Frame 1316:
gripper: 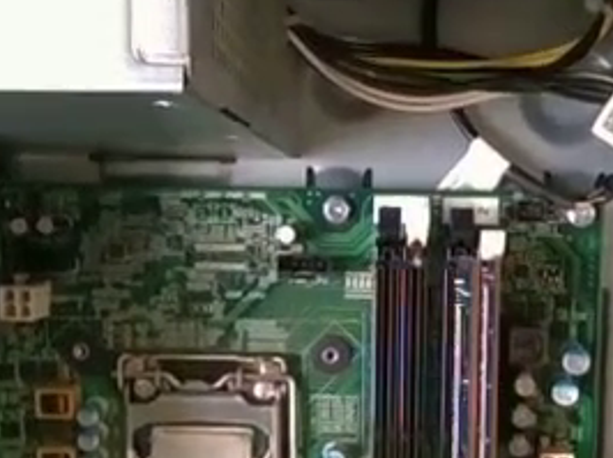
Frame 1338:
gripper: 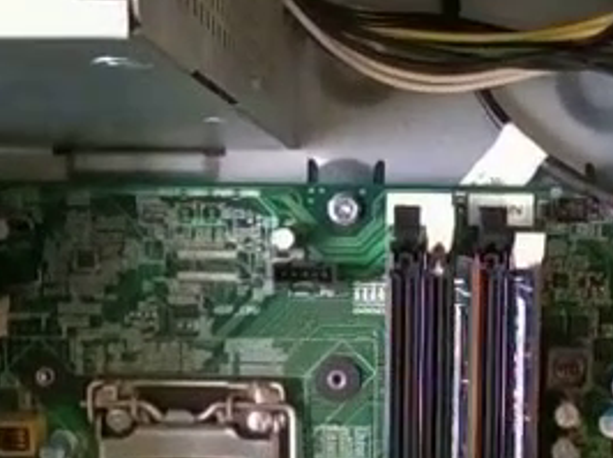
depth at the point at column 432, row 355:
22.3 cm
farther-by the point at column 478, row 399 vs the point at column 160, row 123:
3.6 cm
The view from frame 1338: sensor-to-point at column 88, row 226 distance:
23.7 cm
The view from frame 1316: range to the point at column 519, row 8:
27.6 cm
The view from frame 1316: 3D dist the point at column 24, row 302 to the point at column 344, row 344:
9.4 cm
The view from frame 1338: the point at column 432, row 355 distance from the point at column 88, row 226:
9.2 cm
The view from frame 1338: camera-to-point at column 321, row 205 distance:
23.2 cm
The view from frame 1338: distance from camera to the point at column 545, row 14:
23.5 cm
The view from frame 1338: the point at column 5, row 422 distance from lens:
23.1 cm
